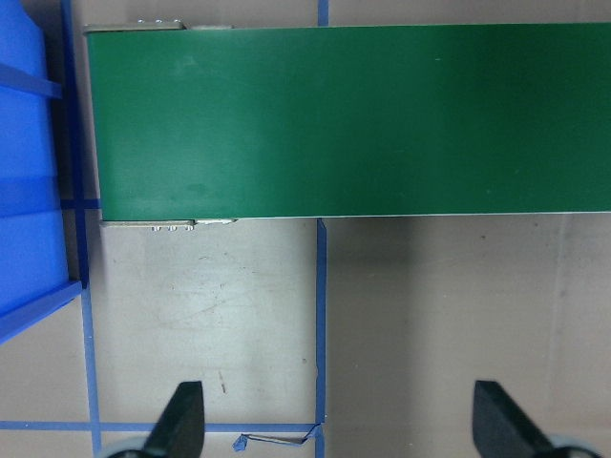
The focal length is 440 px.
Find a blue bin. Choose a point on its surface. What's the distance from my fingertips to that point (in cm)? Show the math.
Where the fingertips would meet: pixel (342, 389), depth ≈ 16.0 cm
Blue bin: pixel (34, 285), depth ≈ 38.5 cm
Ahead = object depth − fingertip depth = 38.5 − 16.0 = 22.5 cm
Right of the fingertips ≈ -25.0 cm
Down from the fingertips ≈ -1.0 cm
Distance = √(ahead² + right² + down²) = √(22.5² + (-25.0)² + (-1.0)²) = 33.6 cm
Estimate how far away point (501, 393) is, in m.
0.133
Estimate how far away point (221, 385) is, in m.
0.462
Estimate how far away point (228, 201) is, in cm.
36.8
